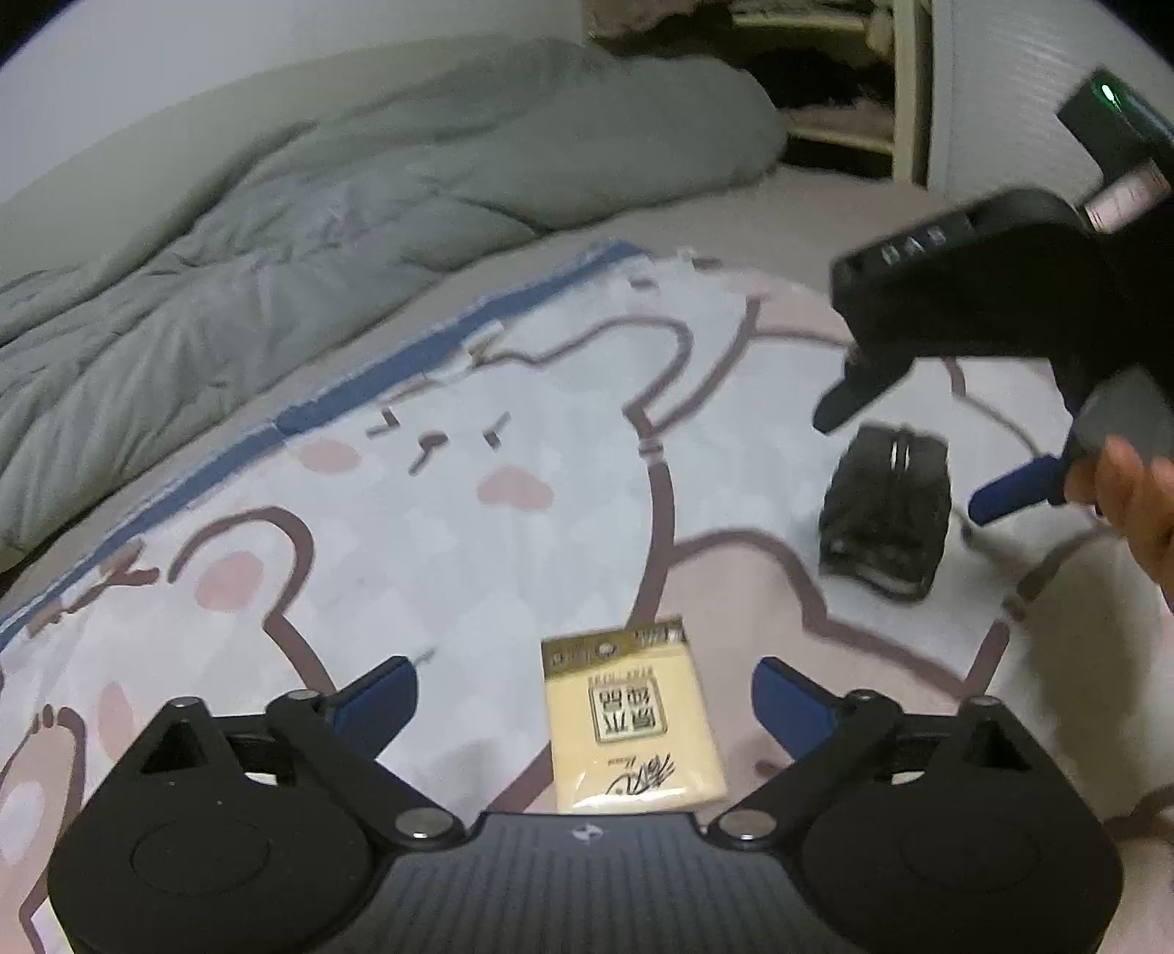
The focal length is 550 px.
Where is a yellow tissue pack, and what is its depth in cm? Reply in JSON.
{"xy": [633, 743], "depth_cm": 16.3}
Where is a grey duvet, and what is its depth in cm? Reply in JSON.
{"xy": [291, 230], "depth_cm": 49.3}
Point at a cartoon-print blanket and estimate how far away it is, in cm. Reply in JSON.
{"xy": [613, 455], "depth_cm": 29.7}
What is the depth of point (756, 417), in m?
0.307
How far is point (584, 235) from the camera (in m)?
0.617
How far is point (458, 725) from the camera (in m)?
0.197
